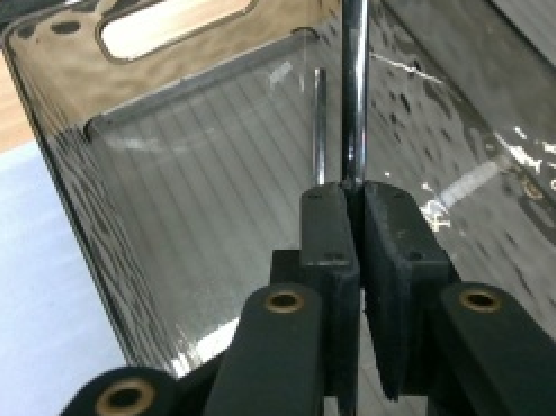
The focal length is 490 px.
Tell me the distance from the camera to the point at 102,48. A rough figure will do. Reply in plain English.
Close to 24 cm.
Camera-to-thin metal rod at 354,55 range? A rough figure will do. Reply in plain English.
9 cm or so.
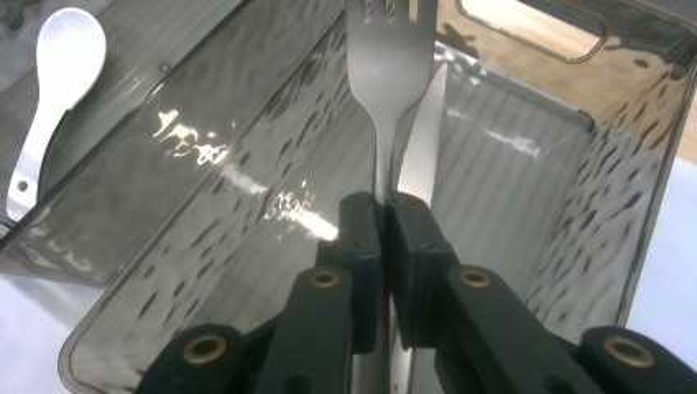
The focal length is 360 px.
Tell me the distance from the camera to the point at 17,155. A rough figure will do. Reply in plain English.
Close to 22 cm.
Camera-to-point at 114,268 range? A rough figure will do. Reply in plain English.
18 cm or so.
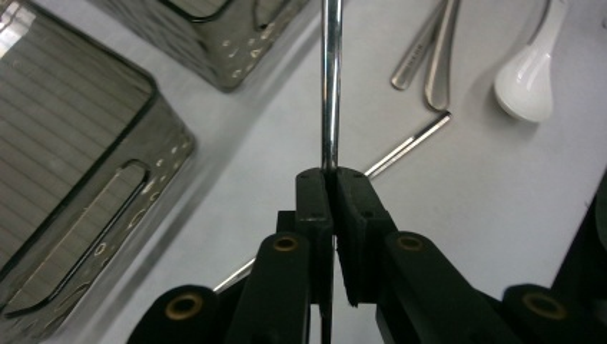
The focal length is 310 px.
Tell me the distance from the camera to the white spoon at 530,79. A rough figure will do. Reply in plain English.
Close to 23 cm.
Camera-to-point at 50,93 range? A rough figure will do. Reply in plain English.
21 cm or so.
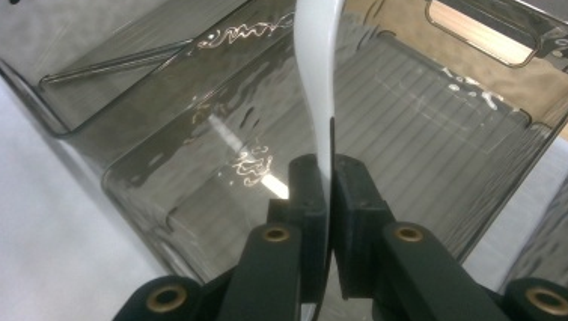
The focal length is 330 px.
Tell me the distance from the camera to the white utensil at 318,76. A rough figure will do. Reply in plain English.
Close to 8 cm.
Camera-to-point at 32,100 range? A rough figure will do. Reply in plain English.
21 cm or so.
